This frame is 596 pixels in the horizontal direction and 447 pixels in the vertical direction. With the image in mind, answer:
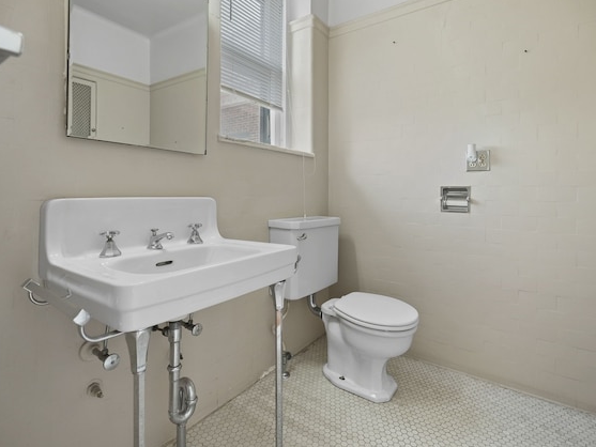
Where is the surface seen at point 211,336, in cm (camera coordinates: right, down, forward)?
(-41, 53, 151)

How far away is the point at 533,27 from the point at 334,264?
1629 mm

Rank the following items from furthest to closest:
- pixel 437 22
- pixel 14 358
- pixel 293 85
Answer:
pixel 293 85
pixel 437 22
pixel 14 358

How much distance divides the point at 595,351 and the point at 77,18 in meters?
2.52

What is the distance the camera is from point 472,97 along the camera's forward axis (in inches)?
68.7

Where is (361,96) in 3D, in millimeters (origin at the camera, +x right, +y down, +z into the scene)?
(423, -846, 2131)

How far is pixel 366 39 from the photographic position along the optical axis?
2.09 m

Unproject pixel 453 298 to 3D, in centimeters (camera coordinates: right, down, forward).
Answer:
(91, 44, 186)

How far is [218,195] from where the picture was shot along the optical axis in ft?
5.02

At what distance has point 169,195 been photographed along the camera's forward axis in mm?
1337

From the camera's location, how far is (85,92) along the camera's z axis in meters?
1.08

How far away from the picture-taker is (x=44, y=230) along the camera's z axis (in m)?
0.98

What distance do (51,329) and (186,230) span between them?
545 mm

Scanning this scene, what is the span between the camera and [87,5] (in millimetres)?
1071

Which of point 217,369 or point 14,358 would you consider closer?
point 14,358

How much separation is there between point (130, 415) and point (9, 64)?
48.9 inches

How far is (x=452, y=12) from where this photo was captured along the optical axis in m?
1.79

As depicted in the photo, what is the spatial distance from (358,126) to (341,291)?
115 centimetres

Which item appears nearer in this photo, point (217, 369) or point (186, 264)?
point (186, 264)

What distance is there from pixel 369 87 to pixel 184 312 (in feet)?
6.15

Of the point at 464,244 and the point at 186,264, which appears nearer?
the point at 186,264

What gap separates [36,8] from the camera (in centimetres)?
98

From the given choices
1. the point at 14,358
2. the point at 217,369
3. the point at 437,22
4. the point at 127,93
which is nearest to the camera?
the point at 14,358
